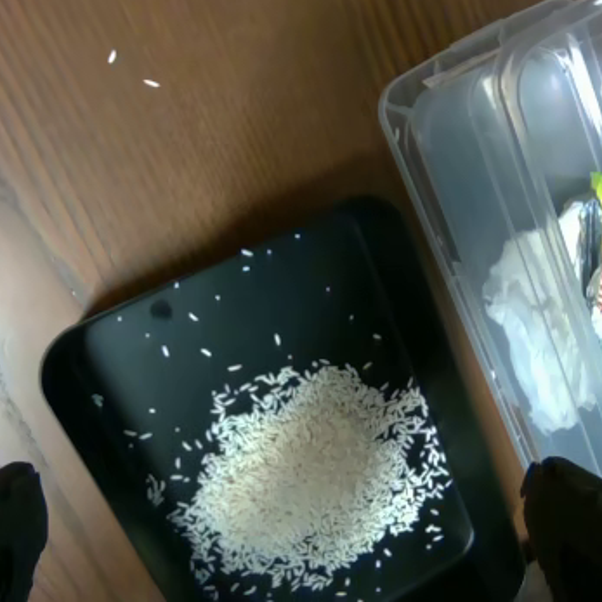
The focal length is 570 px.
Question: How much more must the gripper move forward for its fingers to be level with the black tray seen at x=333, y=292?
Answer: 21.6 cm

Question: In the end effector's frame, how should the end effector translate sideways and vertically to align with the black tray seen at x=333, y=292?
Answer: right by 3.0 cm, down by 6.9 cm

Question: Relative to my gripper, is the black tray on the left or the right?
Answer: right

